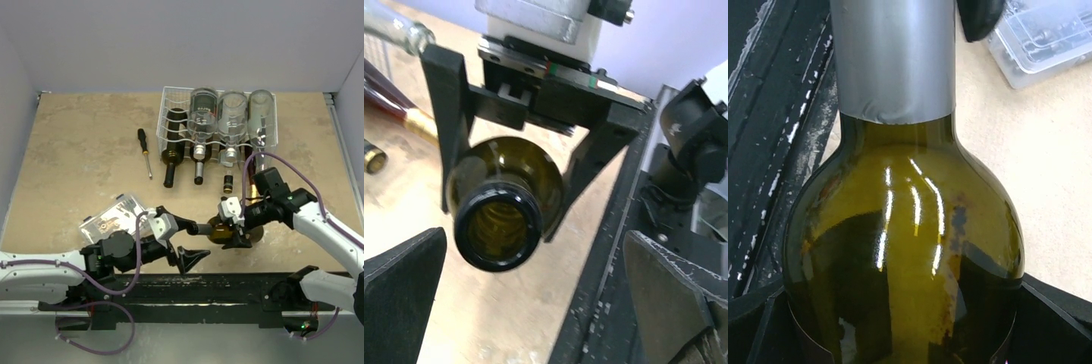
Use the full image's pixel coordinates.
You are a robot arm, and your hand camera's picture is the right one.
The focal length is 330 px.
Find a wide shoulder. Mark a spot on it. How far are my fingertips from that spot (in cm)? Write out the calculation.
Where the fingertips would meet: pixel (907, 267), depth: about 14.6 cm
Wide shoulder: pixel (903, 250), depth: about 7.4 cm
Ahead = object depth - fingertip depth = 7.4 - 14.6 = -7.2 cm
Right of the fingertips: about 0.0 cm
Down from the fingertips: about -2.1 cm
Total distance = sqrt(ahead^2 + right^2 + down^2) = sqrt((-7.2)^2 + 0.0^2 + (-2.1)^2) = 7.5 cm
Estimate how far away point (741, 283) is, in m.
0.23
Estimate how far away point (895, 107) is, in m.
0.08
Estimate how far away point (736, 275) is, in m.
0.23
